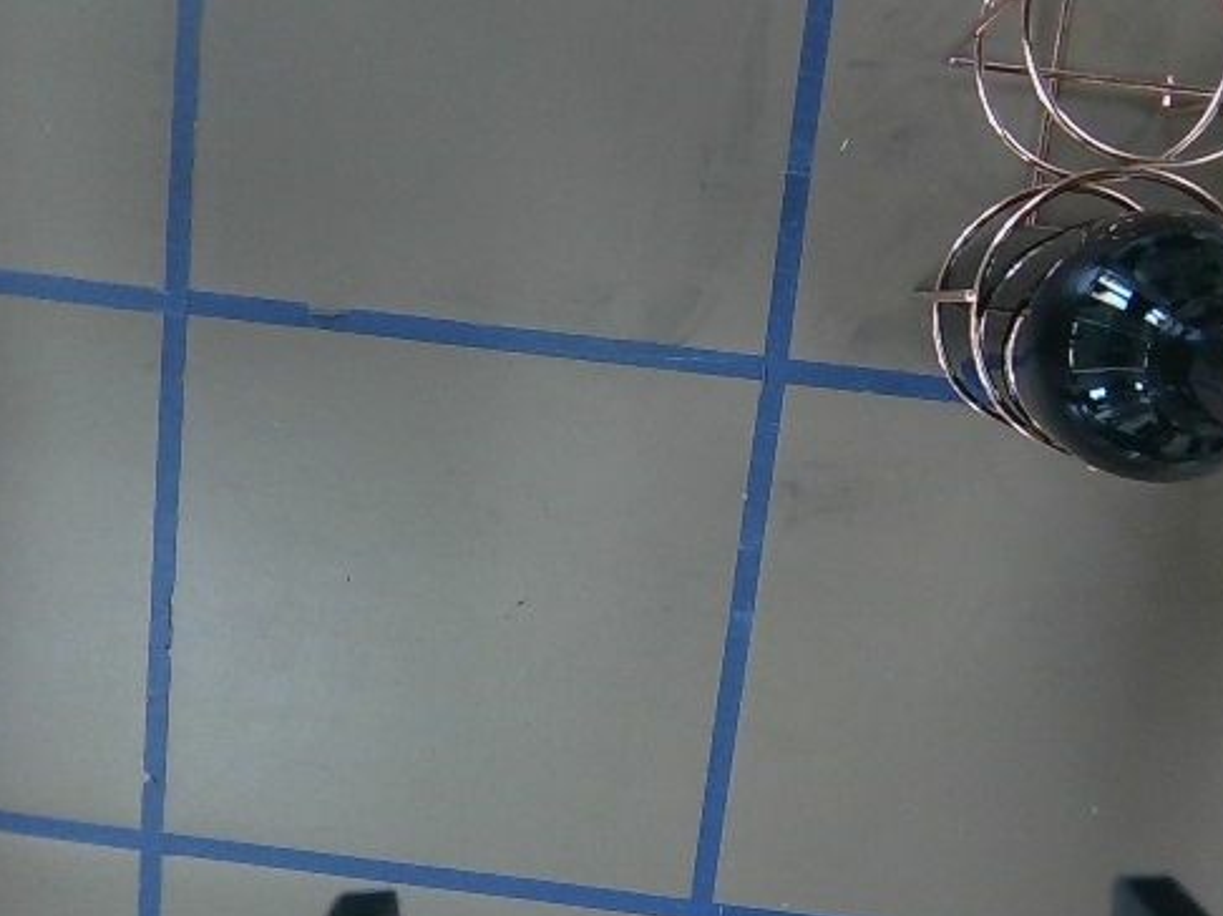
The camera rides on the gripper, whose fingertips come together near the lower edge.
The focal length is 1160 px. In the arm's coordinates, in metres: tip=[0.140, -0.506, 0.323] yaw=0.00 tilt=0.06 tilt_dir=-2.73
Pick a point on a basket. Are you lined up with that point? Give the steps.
Basket: at (1133, 26)
Going straight down, the gripper lands at: (735, 530)
Offset right in the picture ≈ 0.154 m
Offset up in the picture ≈ 0.194 m
Picture right, in the arm's axes = (cos(yaw), sin(yaw)) = (cos(0.00), sin(0.00)) = (1.000, 0.000)
Picture up, in the arm's axes = (-sin(yaw), cos(yaw)) = (0.000, 1.000)
Move = offset right × picture right + offset up × picture up = 0.154 × (1.000, 0.000) + 0.194 × (0.000, 1.000) = (0.154, 0.194) m
Goal = tip + move = (0.140, -0.506) + (0.154, 0.194) = (0.294, -0.312) m
Distance to move = √(0.154² + 0.194²) = 0.248 m
Lined up (within 0.02 m)? 0.248 ≥ 0.02, so no
